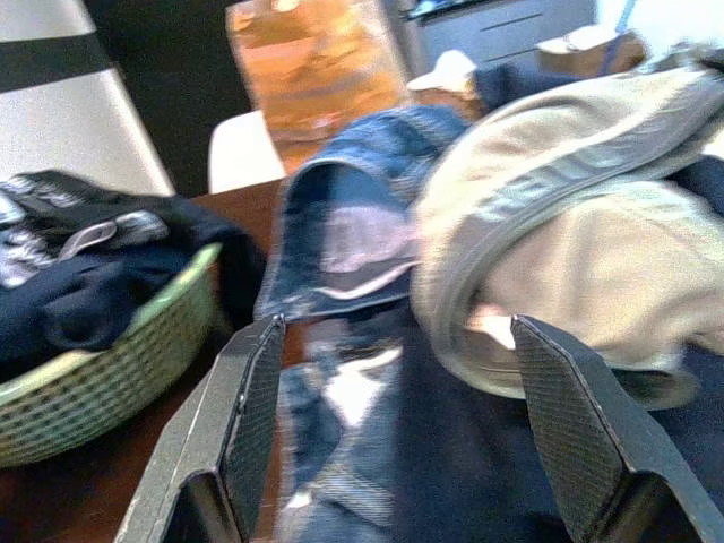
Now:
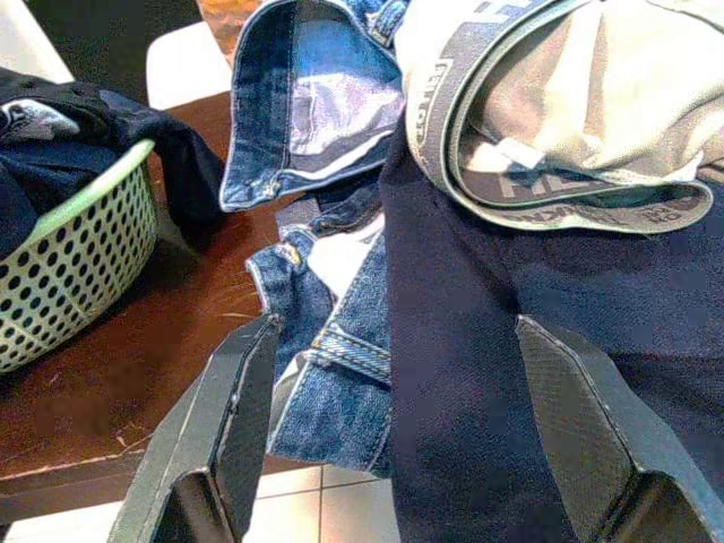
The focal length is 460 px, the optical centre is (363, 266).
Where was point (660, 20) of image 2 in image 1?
[638, 227]
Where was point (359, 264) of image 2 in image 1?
[371, 402]
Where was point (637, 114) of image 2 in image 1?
[617, 309]
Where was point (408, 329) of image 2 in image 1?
[409, 477]
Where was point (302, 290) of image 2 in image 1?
[320, 413]
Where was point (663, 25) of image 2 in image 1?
[640, 232]
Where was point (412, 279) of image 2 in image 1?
[417, 425]
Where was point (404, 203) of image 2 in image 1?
[416, 346]
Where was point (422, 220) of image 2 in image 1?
[431, 365]
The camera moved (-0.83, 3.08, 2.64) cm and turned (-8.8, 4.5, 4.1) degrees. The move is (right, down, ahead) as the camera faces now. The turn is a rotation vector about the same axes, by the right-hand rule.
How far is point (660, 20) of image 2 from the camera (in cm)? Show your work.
Same point in image 1: (638, 227)
Lens distortion: small
With the camera's turn undone = (638, 227) rotated by (8.8, -4.5, -4.1) degrees = (592, 139)
Parallax in y = 139 - 20 = 119 px
Pixels from centre = 139 - 266 = -127 px
Depth = (focal length * move down - pixels from centre * move ahead) / parallax = (460 * 3.08 - (-127) * 2.64) / 119 = (1416.8 - (-335.28)) / 119 = 1752.08 / 119 = 14.7 cm
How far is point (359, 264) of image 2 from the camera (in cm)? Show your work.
Same point in image 1: (371, 402)
Lens distortion: small
With the camera's turn undone = (371, 402) rotated by (8.8, -4.5, -4.1) degrees = (342, 328)
Parallax in y = 328 - 264 = 64 px
Pixels from centre = 328 - 266 = 62 px
Depth = (focal length * move down - pixels from centre * move ahead) / parallax = (460 * 3.08 - 62 * 2.64) / 64 = (1416.8 - 163.68) / 64 = 1253.12 / 64 = 19.6 cm
